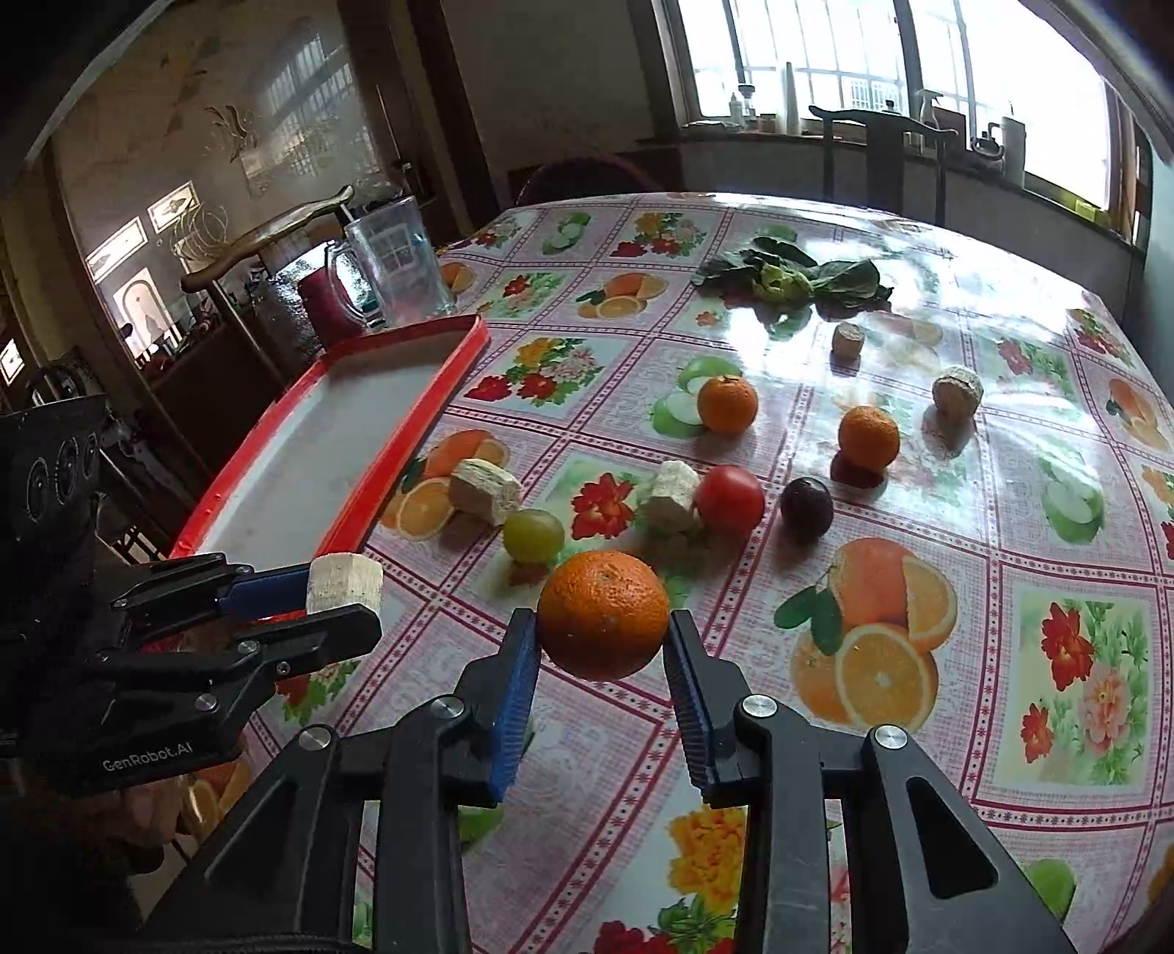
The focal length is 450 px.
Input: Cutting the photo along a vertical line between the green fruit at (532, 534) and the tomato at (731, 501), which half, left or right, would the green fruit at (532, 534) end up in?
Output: left
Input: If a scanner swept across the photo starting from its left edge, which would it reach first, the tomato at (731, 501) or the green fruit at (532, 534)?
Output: the green fruit
